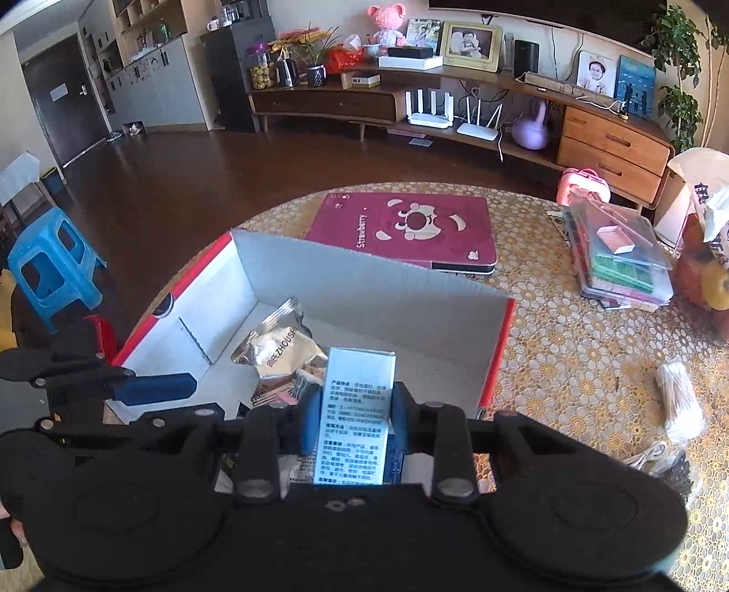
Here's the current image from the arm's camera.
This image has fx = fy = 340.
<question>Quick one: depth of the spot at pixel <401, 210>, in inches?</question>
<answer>roughly 18.6 inches</answer>
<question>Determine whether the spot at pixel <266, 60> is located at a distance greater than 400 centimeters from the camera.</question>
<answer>no</answer>
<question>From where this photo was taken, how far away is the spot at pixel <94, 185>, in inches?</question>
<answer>roughly 92.2 inches</answer>
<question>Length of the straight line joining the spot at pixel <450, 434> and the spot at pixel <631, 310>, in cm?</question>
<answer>roughly 42.5 centimeters</answer>
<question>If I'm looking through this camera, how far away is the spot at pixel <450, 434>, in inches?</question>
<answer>roughly 3.1 inches</answer>
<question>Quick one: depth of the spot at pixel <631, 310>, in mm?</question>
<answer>roughly 338 millimeters</answer>
